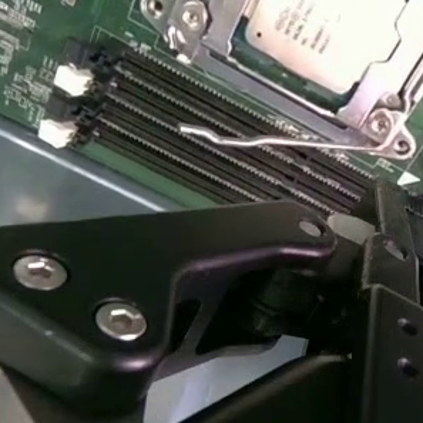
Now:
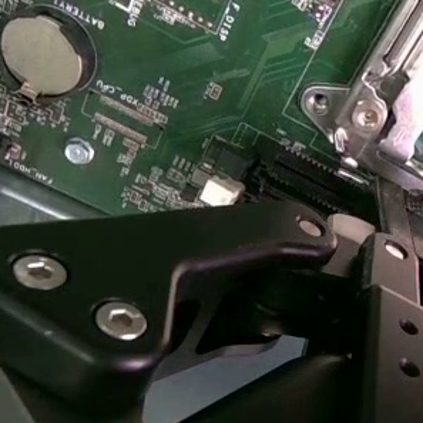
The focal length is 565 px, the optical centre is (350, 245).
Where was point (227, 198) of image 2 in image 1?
[78, 84]
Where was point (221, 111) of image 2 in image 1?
[77, 16]
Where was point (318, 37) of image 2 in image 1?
out of view
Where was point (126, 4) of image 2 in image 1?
out of view
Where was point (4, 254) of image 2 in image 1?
on the gripper
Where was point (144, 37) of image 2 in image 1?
out of view
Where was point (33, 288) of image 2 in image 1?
on the gripper
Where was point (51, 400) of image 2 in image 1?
on the gripper
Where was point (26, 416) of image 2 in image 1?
on the gripper
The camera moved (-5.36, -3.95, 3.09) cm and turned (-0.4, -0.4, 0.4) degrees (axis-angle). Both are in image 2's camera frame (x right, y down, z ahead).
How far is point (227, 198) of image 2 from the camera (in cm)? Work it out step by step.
Same point in image 1: (78, 84)
Lens distortion: small
Corrected for the turn = (78, 84) rotated by (0.4, 0.4, -0.4) degrees = (81, 82)
Parallax in x = 81 - 227 = -146 px
Pixels from centre = 81 - 350 = -269 px
Depth = (focal length · move right - pixels from centre · move ahead) / parallax = (565 · (-5.36) - (-269) · 3.09) / (-146) = (-3028.4 - (-831.21)) / (-146) = -2197.19 / (-146) = 15.0 cm
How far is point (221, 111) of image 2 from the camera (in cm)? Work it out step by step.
Same point in image 1: (77, 16)
Lens distortion: small
Corrected for the turn = (77, 16) rotated by (0.4, 0.4, -0.4) degrees = (79, 14)
Parallax in x = 79 - 221 = -142 px
Pixels from centre = 79 - 350 = -271 px
Depth = (focal length · move right - pixels from centre · move ahead) / parallax = (565 · (-5.36) - (-271) · 3.09) / (-142) = (-3028.4 - (-837.39)) / (-142) = -2191.01 / (-142) = 15.4 cm
